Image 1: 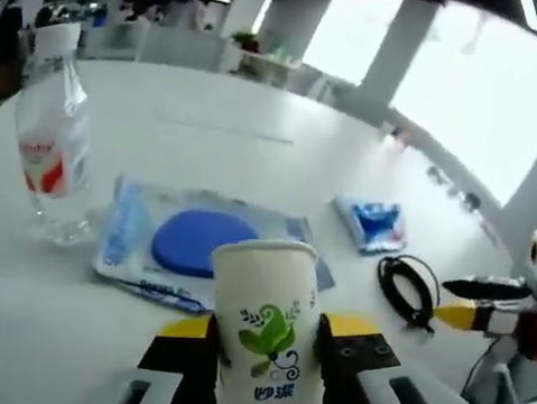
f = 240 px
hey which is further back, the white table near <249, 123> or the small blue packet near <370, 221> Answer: The white table
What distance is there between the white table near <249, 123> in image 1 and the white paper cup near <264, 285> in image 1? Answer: 18.8 inches
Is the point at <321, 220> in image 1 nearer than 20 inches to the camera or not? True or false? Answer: True
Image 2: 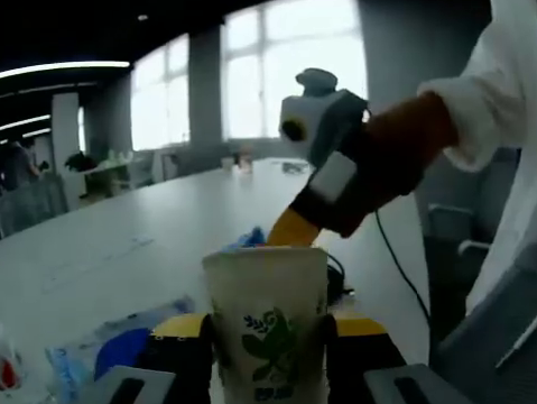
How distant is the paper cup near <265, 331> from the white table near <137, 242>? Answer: 20.4 inches
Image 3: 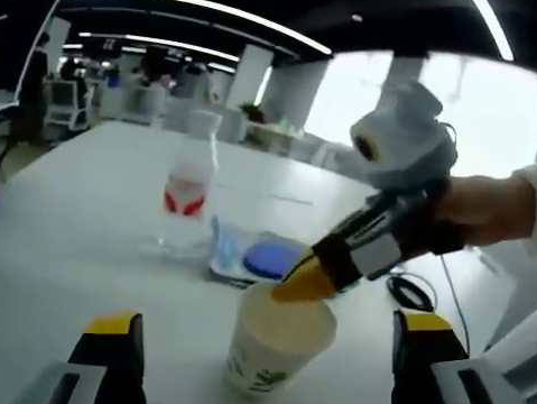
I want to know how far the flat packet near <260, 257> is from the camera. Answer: 12.7 inches
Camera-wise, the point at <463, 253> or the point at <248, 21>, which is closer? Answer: The point at <463, 253>
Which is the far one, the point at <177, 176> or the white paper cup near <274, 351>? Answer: The point at <177, 176>
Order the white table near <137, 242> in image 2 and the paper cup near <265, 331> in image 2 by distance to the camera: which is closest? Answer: The paper cup
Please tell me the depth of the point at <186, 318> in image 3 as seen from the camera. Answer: 8.0 inches
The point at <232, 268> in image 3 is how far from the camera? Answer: 11.3 inches
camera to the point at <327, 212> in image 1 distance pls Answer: 13.9 inches
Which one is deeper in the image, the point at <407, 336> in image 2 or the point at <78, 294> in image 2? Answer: The point at <78, 294> in image 2
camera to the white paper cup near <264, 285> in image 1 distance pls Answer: 3.5 inches
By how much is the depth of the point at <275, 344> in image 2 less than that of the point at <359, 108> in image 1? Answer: 105.9 inches
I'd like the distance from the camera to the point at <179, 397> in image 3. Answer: 4.9 inches
